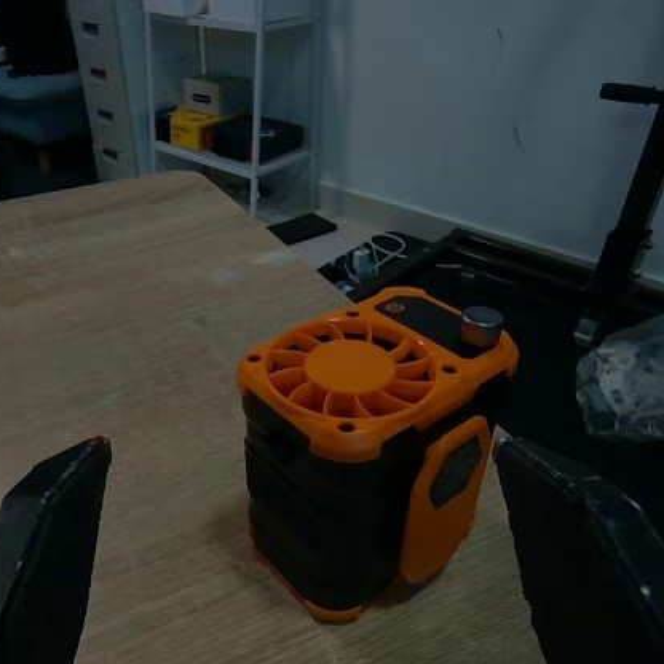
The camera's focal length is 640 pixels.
I'm curious how wide the orange-and-black battery-like pack at (372, 399) is. Answer in m. 0.076
What length does the orange-and-black battery-like pack at (372, 399) have? Answer in m. 0.115
Where along the depth axis is the orange-and-black battery-like pack at (372, 399), counting from the camera? Answer in m. 0.180
